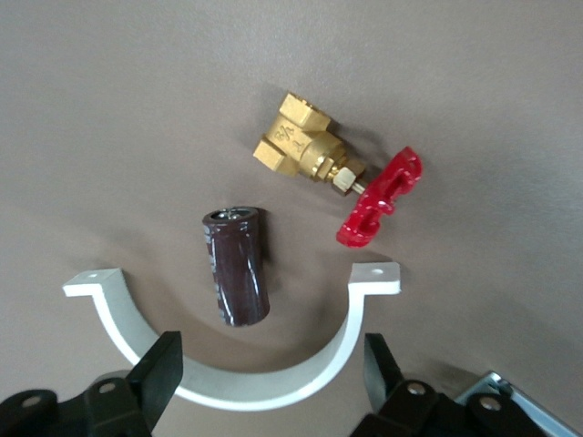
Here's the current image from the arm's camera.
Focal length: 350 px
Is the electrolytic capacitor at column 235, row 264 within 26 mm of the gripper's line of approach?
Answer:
no
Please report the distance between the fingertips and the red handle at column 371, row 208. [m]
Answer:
~0.082 m
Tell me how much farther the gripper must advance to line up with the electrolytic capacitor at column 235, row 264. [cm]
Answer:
~2.4 cm
